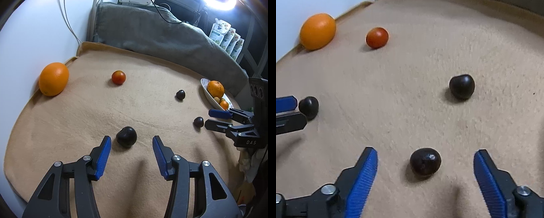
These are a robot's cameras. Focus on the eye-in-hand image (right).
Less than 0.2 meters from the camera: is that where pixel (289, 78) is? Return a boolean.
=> false
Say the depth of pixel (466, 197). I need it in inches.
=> about 5.1 inches
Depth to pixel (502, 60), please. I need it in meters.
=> about 0.201 meters
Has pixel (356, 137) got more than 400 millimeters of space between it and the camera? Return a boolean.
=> false
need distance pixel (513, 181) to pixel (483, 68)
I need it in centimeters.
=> about 15.0 centimeters
